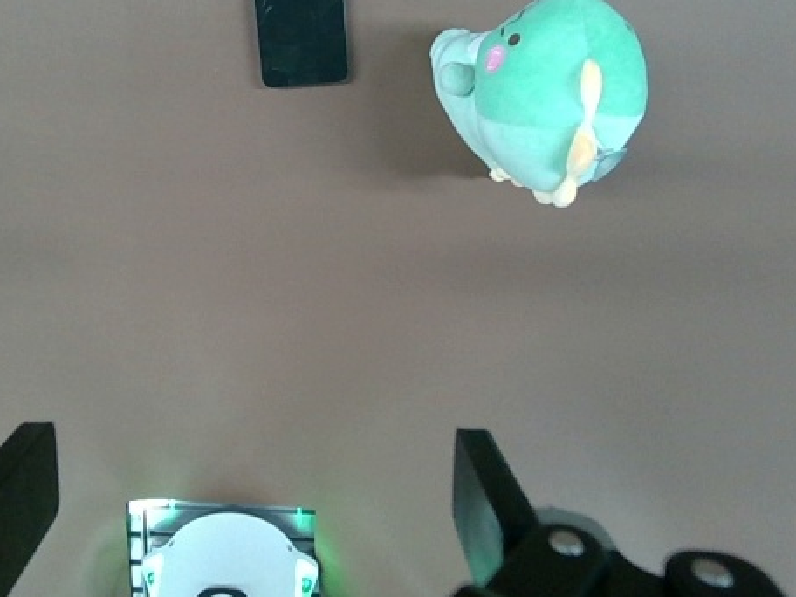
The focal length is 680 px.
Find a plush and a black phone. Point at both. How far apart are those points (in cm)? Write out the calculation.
Plush: at (543, 91), depth ≈ 38.6 cm
Black phone: at (299, 11), depth ≈ 54.6 cm
Gap across the image ≈ 16.8 cm
Depth gap = 54.6 − 38.6 = 16.0 cm
Straight-line distance = √(gap across the image² + depth gap²) = √(16.8² + 16.0²) = 23.2 cm
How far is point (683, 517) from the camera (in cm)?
71.0
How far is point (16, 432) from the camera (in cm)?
14.2
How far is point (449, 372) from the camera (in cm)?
65.6
